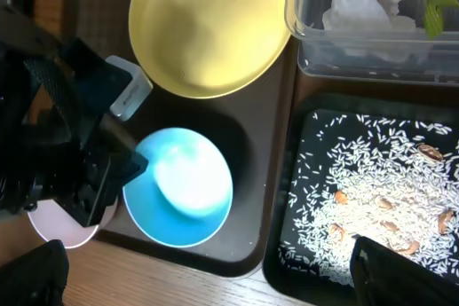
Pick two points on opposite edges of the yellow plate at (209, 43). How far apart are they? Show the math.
True span ≈ 16.3 cm
Opposite edges: (133, 49), (281, 49)
Span in pixels = 281 - 133 = 148 px
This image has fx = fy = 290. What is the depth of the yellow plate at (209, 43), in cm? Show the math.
Distance from the camera = focal length × true span / span in pixels = 290 × 16.3 / 148 = 31.9 cm
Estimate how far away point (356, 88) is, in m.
0.269
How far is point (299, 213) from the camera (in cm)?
29.0
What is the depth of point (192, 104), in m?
0.325
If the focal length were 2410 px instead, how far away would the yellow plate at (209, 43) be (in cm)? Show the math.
Distance from the camera = focal length × true span / span in pixels = 2410 × 16.3 / 148 = 265.4 cm
